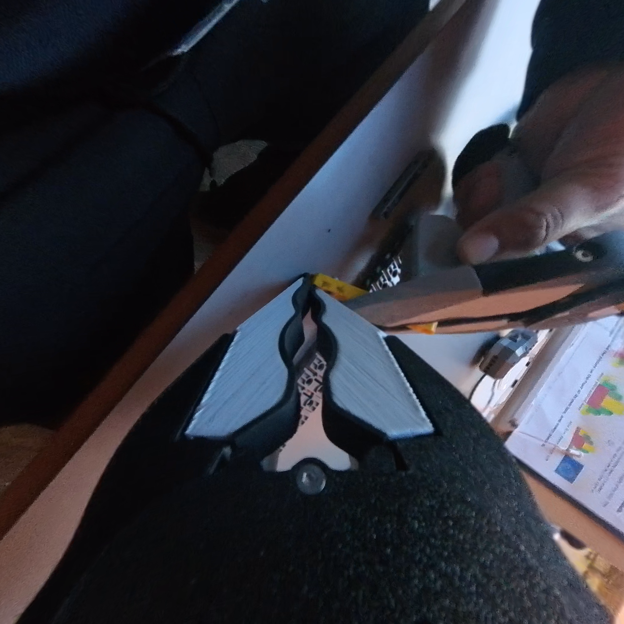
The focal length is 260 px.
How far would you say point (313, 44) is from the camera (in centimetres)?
18.6

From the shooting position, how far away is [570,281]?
0.10 m

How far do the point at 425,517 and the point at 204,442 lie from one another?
48 mm

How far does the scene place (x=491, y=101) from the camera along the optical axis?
19.0 cm

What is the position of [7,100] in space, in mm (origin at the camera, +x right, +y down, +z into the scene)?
(-130, -90, 112)

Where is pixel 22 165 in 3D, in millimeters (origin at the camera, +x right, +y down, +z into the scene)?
(-141, -71, 127)

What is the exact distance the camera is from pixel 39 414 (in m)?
0.17

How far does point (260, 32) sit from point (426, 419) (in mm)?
238

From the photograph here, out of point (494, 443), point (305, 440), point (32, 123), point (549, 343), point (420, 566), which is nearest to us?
point (420, 566)

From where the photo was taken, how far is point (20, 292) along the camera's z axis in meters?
0.14

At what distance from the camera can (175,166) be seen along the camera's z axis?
0.559 feet

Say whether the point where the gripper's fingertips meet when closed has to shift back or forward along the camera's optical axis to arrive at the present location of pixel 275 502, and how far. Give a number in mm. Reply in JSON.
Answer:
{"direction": "back", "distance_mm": 104}

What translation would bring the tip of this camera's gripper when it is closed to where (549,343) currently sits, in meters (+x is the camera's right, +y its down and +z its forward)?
(0.373, 0.063, 0.258)

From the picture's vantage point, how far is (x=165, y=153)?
0.16 m

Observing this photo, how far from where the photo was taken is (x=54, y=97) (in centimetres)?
12.3

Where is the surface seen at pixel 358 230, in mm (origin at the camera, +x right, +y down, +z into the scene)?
(28, -50, 161)

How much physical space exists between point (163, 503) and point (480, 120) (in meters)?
0.27

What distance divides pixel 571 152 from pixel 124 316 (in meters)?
0.26

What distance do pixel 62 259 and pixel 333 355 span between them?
160mm

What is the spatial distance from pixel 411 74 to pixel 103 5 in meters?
0.14

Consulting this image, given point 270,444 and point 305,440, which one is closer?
point 270,444

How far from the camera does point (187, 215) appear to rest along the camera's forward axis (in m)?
0.20

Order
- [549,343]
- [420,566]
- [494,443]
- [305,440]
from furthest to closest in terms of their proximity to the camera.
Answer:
1. [549,343]
2. [305,440]
3. [494,443]
4. [420,566]

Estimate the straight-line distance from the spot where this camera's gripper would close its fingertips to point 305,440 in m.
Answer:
0.13

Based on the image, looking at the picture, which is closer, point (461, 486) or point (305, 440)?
point (461, 486)

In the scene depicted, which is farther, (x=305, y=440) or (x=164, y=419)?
(x=305, y=440)

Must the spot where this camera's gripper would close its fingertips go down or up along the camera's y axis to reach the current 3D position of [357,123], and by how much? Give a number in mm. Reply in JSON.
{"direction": "up", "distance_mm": 84}
